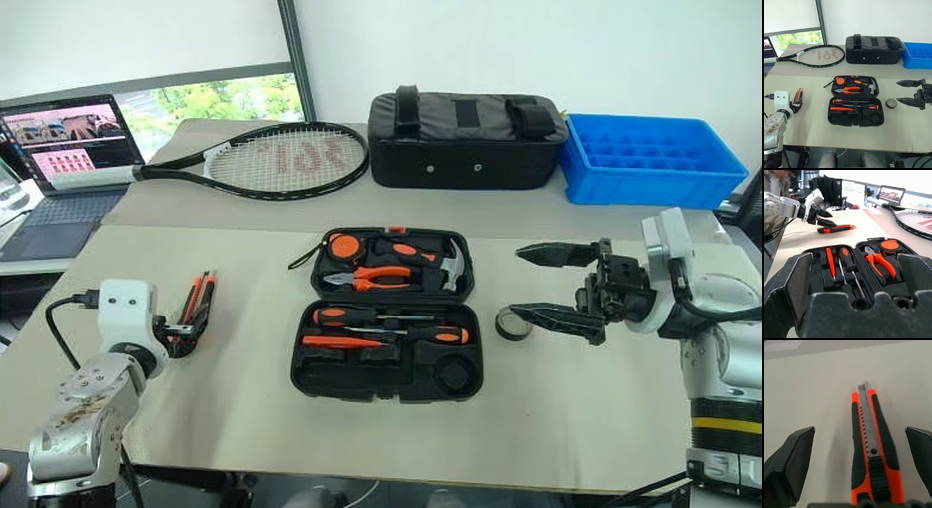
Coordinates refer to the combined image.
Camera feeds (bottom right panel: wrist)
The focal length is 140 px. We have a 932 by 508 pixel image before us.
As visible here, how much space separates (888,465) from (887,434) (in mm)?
26

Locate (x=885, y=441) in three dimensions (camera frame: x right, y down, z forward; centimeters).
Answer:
(2.8, 1.3, 10.2)

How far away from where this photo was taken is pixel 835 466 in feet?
0.393

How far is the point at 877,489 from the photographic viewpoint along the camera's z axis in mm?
81

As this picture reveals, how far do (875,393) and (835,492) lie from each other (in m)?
0.097

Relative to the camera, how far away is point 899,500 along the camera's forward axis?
0.078m

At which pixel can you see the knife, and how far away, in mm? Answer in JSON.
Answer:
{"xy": [872, 445], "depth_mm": 103}

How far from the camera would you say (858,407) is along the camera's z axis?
13.1 centimetres

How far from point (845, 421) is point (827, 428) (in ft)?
0.066

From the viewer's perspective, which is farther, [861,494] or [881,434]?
[881,434]

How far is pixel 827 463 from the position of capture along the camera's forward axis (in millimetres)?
123

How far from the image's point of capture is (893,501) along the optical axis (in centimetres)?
7.8

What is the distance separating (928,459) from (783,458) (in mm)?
74

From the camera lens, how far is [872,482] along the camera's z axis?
0.084 m

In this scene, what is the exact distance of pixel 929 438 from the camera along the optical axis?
0.074 meters

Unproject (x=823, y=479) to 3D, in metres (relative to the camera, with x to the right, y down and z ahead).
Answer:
(-0.020, 0.046, 0.115)

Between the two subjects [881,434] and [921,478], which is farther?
[881,434]

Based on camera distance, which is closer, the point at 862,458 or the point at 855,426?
the point at 862,458
